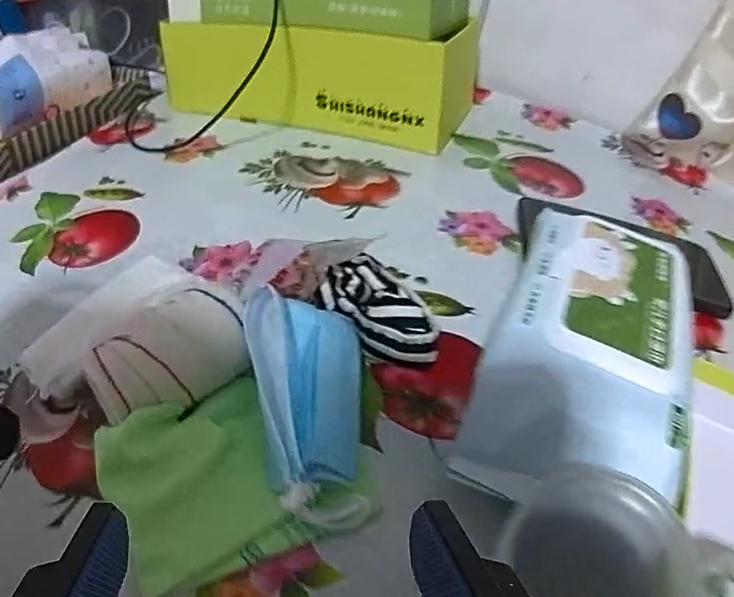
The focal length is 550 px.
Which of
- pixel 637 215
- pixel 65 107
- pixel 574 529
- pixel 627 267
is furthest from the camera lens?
pixel 65 107

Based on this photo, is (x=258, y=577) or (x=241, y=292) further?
(x=241, y=292)

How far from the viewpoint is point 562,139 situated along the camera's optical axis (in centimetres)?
49.6

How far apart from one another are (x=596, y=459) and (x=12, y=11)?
750 mm

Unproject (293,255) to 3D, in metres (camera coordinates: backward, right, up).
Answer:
(-0.223, -0.030, 0.018)

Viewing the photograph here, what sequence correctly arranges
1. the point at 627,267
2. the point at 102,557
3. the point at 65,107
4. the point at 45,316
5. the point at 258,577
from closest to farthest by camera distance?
1. the point at 102,557
2. the point at 258,577
3. the point at 627,267
4. the point at 45,316
5. the point at 65,107

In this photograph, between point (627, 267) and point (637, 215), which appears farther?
point (637, 215)

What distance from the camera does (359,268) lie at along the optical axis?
278mm

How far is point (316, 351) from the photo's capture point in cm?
22.0

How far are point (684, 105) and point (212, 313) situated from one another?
477 millimetres

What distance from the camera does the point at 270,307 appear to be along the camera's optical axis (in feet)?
0.726

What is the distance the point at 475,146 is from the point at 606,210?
0.413 ft

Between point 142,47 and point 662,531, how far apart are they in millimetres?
703

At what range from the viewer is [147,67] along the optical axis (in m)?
0.616

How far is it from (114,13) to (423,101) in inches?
16.14

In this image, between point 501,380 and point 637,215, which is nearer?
point 501,380

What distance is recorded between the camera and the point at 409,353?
252 mm

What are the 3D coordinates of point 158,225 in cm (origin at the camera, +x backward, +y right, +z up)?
(-34.3, -13.6, 5.1)

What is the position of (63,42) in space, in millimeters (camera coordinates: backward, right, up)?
(-494, -320, 301)

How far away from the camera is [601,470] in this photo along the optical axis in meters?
0.155

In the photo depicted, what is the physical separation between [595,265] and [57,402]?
10.16 inches

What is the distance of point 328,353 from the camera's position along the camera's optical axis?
0.729ft

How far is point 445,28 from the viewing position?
0.407 m
